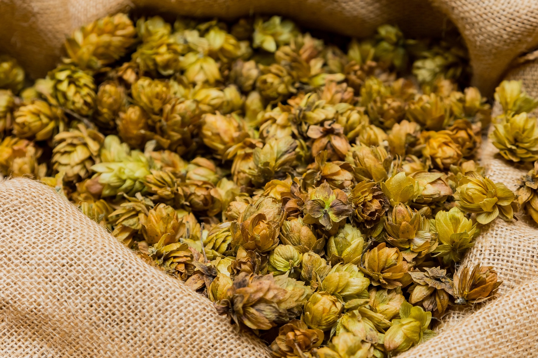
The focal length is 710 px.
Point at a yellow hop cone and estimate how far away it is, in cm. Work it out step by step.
Position in the image: (484, 198)
Endpoints: (457, 186), (513, 210)
Size in pixels = sqrt((513 - 457)**2 + (210 - 186)**2) = 61 px
Real size ~ 2.9 cm
Depth = focal length * real size / size in pixels = 710 * 2.9 / 61 = 33.8 cm
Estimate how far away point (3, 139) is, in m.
0.420
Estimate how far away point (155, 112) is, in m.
0.403
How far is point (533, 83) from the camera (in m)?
0.406
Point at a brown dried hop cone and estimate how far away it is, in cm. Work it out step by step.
Position in the image: (254, 301)
Endpoints: (221, 300), (285, 310)
Size in pixels = sqrt((285 - 221)**2 + (310 - 300)**2) = 65 px
Real size ~ 2.9 cm
Depth = focal length * real size / size in pixels = 710 * 2.9 / 65 = 31.7 cm
